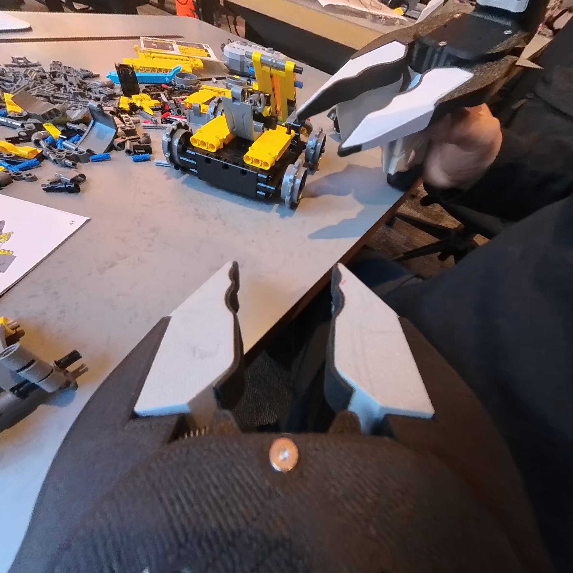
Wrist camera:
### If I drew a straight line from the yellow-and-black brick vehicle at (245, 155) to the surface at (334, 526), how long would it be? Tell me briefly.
Just about 8.7 inches.

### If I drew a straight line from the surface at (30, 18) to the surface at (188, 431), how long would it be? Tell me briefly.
Just about 30.1 inches.

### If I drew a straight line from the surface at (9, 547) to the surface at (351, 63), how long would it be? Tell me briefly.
Just about 12.8 inches.

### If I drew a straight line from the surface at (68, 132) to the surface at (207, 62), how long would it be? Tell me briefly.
Just about 13.5 inches.

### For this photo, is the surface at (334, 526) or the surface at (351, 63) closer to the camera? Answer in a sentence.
That's the surface at (334, 526).

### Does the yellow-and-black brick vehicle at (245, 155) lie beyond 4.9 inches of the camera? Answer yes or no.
Yes.

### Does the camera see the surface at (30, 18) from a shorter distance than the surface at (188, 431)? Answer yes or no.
No.

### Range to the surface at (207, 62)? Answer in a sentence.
I'd estimate 17.4 inches.

